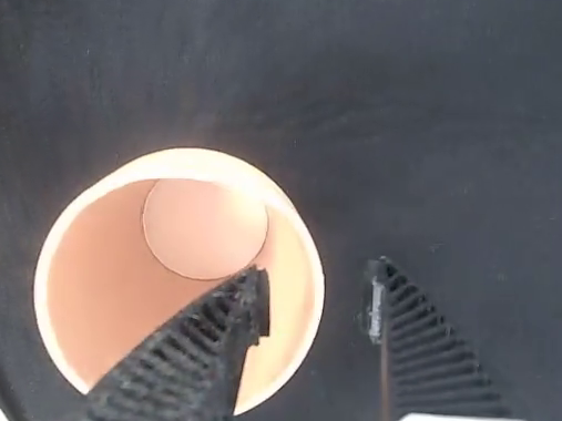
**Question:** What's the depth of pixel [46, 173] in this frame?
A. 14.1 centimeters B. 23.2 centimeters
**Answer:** B. 23.2 centimeters

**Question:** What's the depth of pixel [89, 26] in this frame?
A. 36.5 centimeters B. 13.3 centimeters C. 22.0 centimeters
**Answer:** C. 22.0 centimeters

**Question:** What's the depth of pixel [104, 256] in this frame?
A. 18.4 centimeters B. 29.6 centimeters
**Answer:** A. 18.4 centimeters

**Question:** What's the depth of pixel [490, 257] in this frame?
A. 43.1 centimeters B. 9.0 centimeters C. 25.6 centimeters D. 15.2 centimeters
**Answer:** C. 25.6 centimeters

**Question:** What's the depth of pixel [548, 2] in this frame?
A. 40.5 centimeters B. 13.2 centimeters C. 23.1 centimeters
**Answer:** C. 23.1 centimeters

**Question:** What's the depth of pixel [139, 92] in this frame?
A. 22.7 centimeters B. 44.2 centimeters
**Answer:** A. 22.7 centimeters

